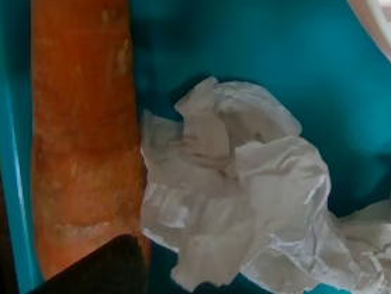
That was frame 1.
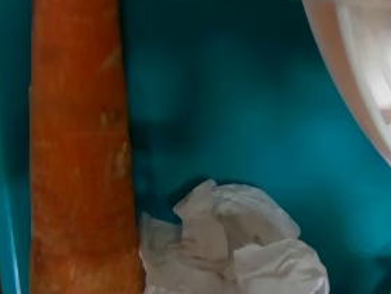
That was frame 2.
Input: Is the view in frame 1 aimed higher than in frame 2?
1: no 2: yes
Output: 1
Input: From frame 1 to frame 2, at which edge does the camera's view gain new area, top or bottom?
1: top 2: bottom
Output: 1
